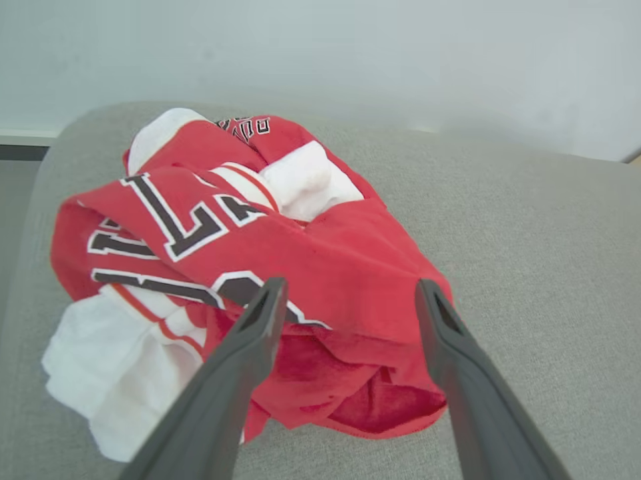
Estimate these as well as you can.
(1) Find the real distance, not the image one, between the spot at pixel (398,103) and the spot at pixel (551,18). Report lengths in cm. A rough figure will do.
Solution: That's roughly 25 cm.
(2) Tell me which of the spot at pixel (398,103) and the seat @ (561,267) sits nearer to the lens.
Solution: The nearer one is the seat @ (561,267).
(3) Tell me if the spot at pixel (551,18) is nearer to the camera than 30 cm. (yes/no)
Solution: No.
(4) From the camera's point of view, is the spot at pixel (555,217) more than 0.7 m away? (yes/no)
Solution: No.
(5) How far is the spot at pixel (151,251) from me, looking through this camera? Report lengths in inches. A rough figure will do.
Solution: Estimated at 5 in.
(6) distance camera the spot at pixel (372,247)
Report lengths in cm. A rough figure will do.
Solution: I'd estimate 15 cm.
